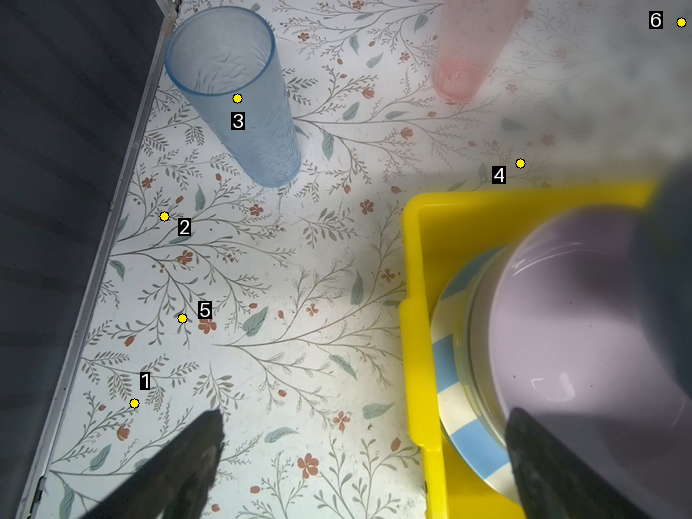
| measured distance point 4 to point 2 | 422 millimetres |
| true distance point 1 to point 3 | 283 millimetres |
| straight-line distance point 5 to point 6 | 729 millimetres |
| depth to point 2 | 348 millimetres |
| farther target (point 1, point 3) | point 1 |
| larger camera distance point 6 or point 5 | point 6 |
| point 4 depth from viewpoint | 338 millimetres |
